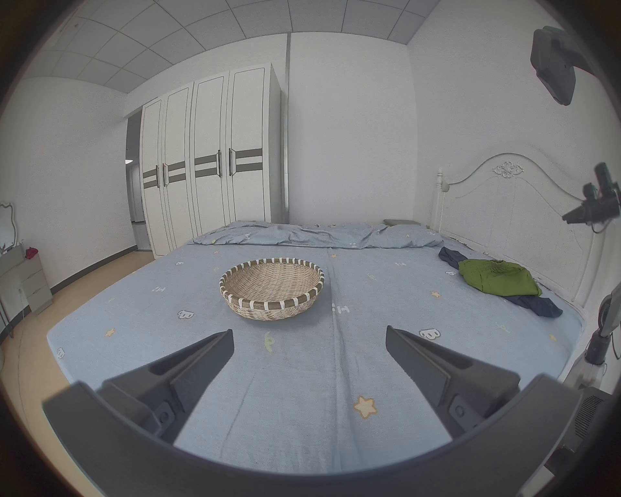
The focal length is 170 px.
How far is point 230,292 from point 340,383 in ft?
1.144

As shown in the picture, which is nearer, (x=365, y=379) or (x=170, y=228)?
(x=365, y=379)

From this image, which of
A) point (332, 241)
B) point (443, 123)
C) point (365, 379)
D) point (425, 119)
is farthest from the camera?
point (425, 119)

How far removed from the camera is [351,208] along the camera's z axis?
74.09 inches

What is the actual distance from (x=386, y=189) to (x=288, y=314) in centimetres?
192.9

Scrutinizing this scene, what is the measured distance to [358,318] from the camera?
38.2 cm

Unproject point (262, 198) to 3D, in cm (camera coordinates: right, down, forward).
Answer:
(-41.1, -43.0, 137.5)

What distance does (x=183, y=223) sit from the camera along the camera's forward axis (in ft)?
4.724

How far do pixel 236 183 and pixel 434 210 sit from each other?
183.1 cm

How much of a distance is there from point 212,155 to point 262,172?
1.702 ft

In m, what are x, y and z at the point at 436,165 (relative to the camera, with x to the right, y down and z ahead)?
(1.232, -0.818, 1.308)

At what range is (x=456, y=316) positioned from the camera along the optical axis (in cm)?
34.7

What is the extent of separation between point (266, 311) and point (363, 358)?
0.679ft

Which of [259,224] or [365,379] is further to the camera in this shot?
[259,224]

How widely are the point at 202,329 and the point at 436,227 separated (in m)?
1.792

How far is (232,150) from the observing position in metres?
1.233

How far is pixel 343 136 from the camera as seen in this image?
1640mm

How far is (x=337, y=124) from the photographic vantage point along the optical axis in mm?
1596

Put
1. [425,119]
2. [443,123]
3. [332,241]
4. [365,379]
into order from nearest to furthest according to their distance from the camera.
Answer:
[365,379] < [332,241] < [443,123] < [425,119]

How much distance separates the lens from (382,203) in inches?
72.89

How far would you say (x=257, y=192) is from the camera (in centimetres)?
135.4

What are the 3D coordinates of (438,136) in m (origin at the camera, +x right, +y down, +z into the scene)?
(1.228, -1.078, 1.176)
